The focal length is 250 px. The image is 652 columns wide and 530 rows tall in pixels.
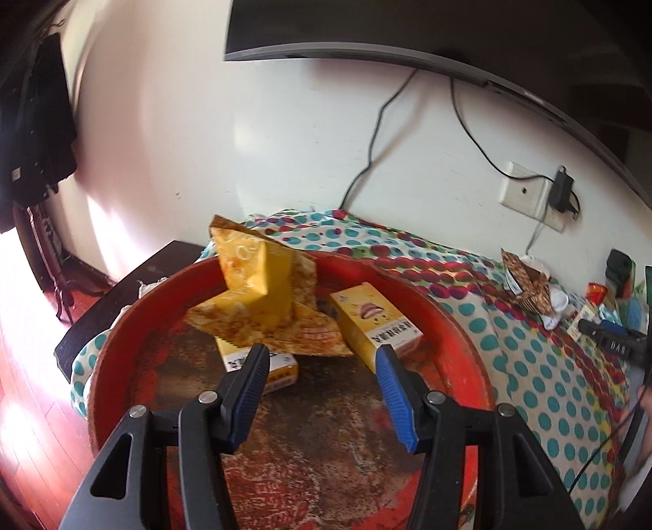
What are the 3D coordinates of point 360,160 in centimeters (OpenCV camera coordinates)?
(6.9, -21.7, 41.1)

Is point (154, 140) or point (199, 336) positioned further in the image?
point (154, 140)

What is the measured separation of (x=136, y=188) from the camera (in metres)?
0.599

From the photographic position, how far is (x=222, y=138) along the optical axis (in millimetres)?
450

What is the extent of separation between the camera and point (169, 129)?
46.3 cm

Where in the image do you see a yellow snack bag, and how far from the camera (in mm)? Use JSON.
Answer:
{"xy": [261, 294], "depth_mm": 160}

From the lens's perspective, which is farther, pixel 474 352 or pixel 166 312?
pixel 166 312

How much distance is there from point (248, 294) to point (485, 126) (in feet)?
1.471

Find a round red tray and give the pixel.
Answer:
[460,326]

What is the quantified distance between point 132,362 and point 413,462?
0.824ft

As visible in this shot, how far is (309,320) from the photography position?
0.190m

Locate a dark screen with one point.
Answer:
(407, 36)

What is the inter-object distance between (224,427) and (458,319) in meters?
0.296

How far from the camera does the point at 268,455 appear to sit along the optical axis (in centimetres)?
14.3

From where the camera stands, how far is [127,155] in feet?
1.766

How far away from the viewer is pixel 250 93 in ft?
1.244

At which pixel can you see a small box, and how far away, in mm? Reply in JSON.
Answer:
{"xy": [283, 373], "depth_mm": 175}

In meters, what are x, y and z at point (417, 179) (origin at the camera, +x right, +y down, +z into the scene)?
(0.172, -0.180, 0.397)

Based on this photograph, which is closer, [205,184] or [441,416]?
[441,416]

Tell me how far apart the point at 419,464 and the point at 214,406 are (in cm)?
16.2

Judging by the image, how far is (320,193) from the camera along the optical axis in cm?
46.9

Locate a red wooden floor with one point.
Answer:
(29, 367)

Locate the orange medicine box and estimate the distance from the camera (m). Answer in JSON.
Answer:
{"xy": [375, 321], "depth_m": 0.220}
